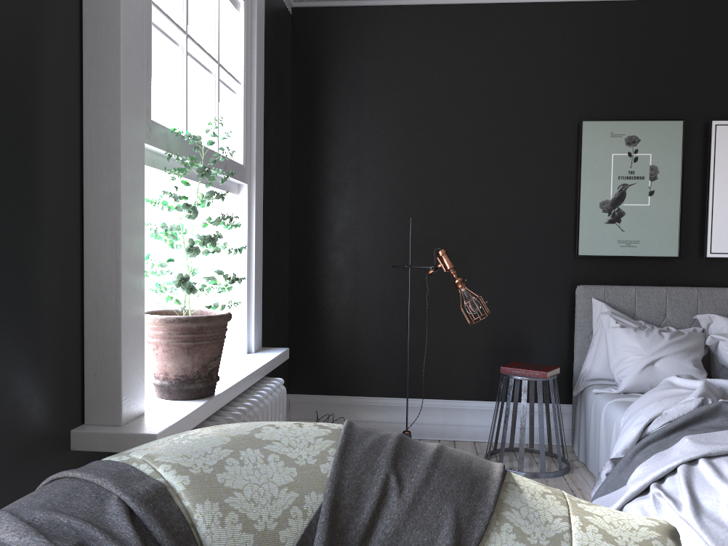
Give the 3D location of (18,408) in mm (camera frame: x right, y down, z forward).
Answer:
(-987, 386, 1835)

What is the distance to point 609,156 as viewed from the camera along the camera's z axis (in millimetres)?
5058

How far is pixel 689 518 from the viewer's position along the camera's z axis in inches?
99.6

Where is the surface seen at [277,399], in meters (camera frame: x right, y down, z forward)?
(-0.45, 0.66, 3.36)

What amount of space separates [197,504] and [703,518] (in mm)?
2227

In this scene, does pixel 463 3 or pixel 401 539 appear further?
pixel 463 3

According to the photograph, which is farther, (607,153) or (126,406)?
(607,153)

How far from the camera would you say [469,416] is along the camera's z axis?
5247mm

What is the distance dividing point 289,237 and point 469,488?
4221 mm

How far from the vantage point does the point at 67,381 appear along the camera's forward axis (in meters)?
2.09

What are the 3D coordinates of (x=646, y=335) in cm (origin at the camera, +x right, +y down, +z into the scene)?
(199, 44, 453)

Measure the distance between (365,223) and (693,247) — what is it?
102 inches

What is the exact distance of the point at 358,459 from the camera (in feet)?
4.21

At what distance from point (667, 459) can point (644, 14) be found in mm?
3665

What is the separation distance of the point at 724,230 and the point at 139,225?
4.49 metres

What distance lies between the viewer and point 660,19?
5047mm

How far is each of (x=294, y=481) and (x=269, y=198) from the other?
3665 millimetres

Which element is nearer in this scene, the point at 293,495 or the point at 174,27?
the point at 293,495

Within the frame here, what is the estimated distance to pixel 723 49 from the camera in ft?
16.4

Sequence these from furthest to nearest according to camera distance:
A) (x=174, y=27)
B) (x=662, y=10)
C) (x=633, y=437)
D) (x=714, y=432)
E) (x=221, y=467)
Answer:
(x=662, y=10) → (x=633, y=437) → (x=714, y=432) → (x=174, y=27) → (x=221, y=467)

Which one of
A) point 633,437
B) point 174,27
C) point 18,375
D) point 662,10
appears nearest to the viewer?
point 18,375

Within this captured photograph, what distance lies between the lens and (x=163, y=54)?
260 centimetres

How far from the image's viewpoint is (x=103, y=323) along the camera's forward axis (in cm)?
216
